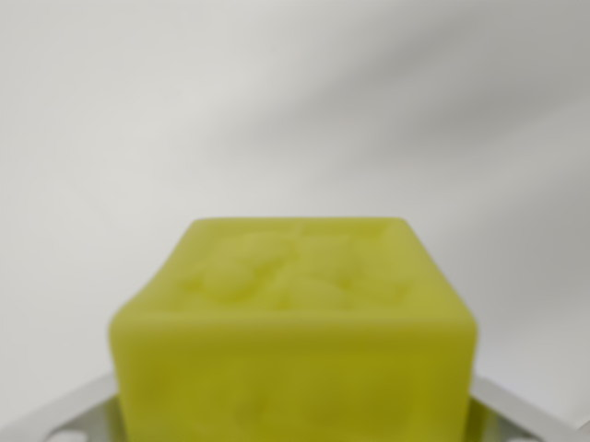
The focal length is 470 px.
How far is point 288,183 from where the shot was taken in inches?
13.32

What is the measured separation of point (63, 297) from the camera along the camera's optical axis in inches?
14.48

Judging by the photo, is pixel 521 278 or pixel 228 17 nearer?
pixel 228 17

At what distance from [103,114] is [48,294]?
0.150 meters

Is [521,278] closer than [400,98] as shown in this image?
No

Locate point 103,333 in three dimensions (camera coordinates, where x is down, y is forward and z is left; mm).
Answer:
(89, 376, 159)

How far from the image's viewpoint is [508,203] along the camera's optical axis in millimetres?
341

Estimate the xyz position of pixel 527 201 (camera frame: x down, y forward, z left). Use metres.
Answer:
(-0.015, 0.341, -0.163)

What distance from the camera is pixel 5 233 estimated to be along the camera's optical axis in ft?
1.155

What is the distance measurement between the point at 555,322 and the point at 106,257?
352mm

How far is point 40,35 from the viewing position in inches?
12.25

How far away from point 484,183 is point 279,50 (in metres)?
0.172

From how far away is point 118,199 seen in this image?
0.344m

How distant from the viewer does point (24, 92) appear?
32.2 cm

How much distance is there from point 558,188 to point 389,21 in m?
0.169

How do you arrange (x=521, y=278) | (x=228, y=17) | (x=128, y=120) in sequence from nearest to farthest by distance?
1. (x=228, y=17)
2. (x=128, y=120)
3. (x=521, y=278)

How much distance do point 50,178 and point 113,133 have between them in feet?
0.194

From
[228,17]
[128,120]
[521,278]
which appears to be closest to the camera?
[228,17]

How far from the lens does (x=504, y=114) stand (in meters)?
0.322

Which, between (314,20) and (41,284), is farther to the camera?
(41,284)

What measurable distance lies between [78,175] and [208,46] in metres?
0.132

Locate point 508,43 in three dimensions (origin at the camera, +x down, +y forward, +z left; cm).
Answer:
(-11.8, 30.9, -13.5)

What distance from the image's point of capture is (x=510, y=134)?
0.326 m
